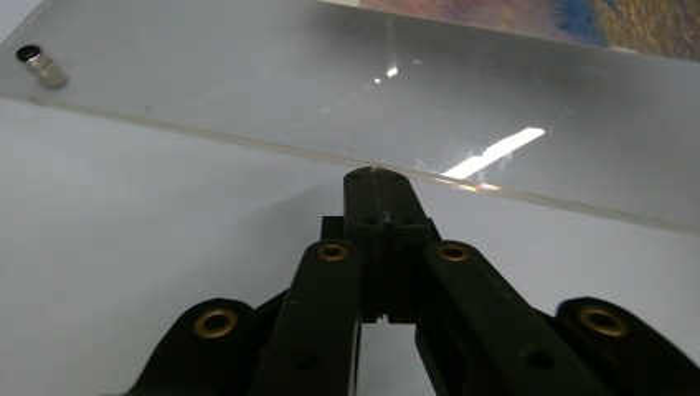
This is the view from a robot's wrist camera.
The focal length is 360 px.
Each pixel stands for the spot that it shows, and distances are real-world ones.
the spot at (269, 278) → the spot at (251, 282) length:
6 mm
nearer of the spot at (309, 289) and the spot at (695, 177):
The spot at (309, 289)
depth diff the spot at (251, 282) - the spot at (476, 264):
42 mm
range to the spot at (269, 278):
114 mm
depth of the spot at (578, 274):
136 mm
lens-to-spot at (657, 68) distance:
214 mm
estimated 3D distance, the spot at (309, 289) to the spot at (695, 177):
212 mm
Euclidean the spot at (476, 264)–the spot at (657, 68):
234 mm
